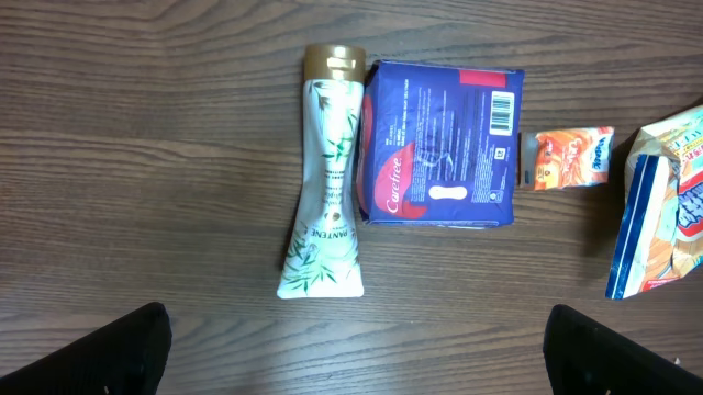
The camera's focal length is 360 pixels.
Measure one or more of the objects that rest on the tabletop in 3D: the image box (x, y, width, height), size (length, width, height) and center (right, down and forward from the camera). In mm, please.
- white Pantene tube: [278, 45, 88, 253], [204, 68, 51], [-17, -13, 296] mm

